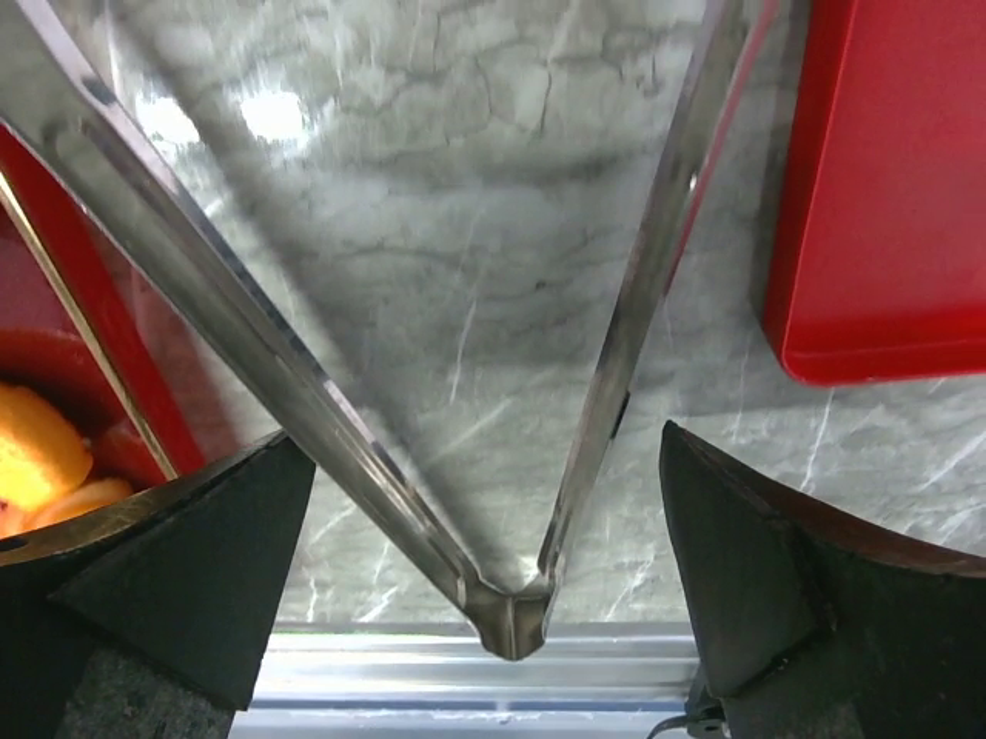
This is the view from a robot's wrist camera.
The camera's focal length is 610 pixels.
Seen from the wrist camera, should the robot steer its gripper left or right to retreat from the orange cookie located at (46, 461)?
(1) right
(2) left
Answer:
1
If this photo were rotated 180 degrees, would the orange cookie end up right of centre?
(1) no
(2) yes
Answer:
2
